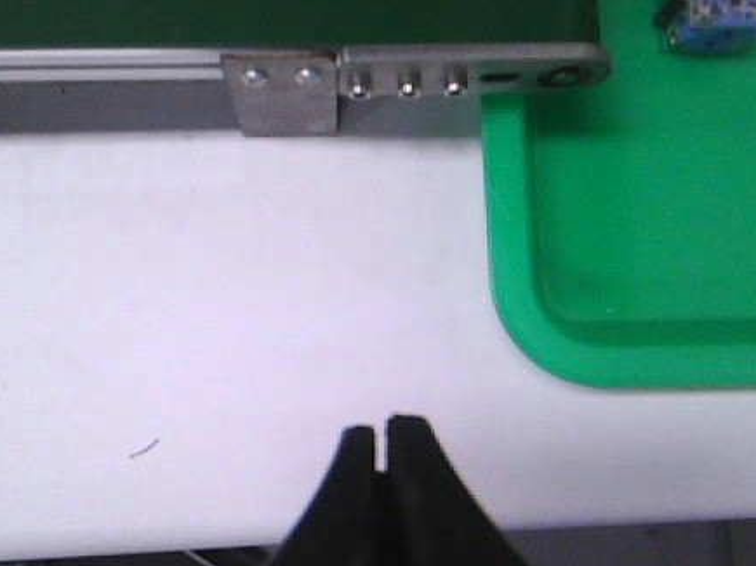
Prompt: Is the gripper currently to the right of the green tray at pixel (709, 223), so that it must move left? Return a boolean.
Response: False

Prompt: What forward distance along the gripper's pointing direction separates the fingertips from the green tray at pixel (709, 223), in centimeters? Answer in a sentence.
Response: Looking down the gripper's axis, the fingertips are behind the green tray at pixel (709, 223) by 19.4 cm.

